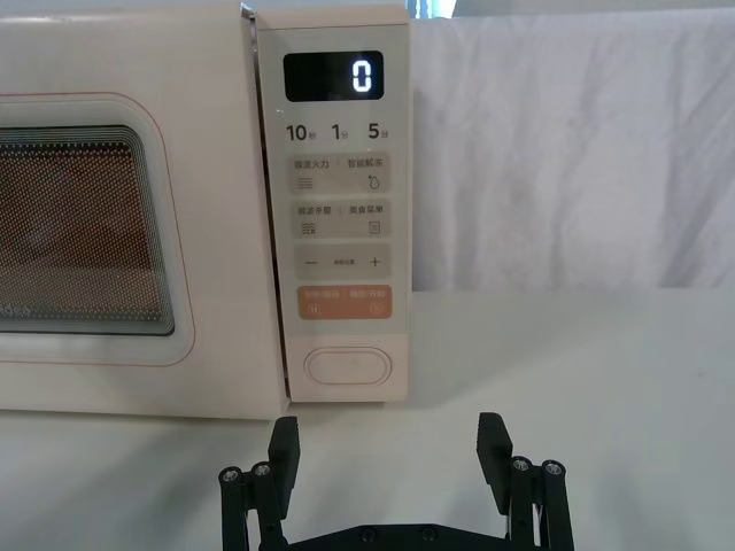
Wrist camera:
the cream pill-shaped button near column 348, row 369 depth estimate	11.7 inches.
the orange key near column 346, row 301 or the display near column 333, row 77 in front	The display.
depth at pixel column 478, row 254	23.3 inches.
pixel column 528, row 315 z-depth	18.3 inches.
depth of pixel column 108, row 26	9.1 inches.
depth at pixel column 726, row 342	15.9 inches.
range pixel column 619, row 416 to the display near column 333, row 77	11.4 inches.
